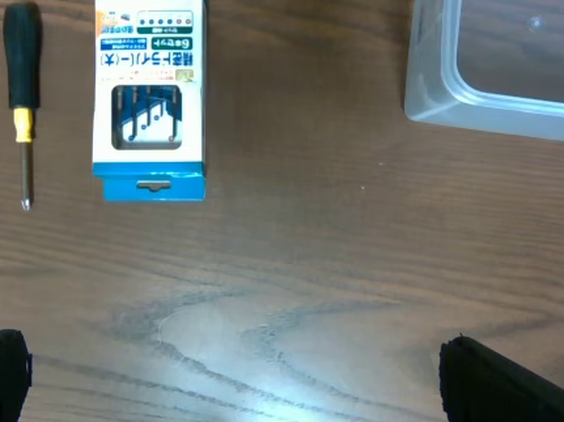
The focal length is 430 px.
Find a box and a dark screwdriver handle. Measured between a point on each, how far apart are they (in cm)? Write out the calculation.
Box: pixel (149, 17), depth ≈ 29.2 cm
Dark screwdriver handle: pixel (21, 17), depth ≈ 30.7 cm
Gap in the image plane ≈ 9.7 cm
Depth gap = 30.7 - 29.2 = 1.5 cm
Straight-line distance = √(gap in the image plane² + depth gap²) = √(9.7² + 1.5²) = 9.8 cm
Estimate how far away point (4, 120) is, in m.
0.320
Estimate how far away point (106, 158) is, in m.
0.292
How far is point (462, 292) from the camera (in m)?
0.301
